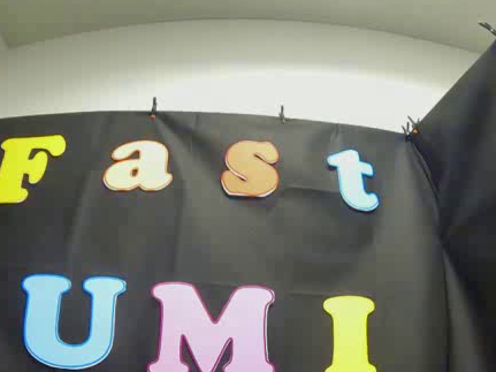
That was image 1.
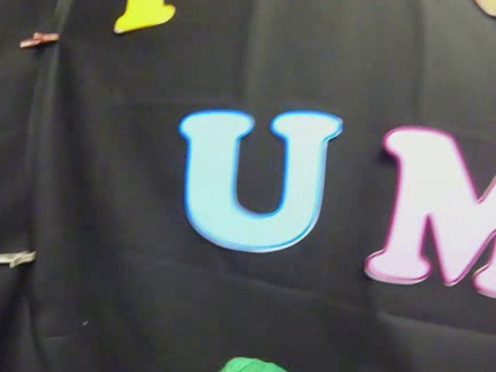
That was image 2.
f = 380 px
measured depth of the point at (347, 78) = 69 cm
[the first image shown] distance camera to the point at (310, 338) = 95 cm
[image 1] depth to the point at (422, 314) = 99 cm
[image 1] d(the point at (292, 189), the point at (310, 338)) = 55 cm
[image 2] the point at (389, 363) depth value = 62 cm
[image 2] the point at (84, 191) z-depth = 90 cm
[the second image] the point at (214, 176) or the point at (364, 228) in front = the point at (364, 228)
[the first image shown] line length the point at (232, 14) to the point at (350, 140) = 149 cm
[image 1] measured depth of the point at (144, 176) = 123 cm
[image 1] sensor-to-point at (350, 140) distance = 141 cm
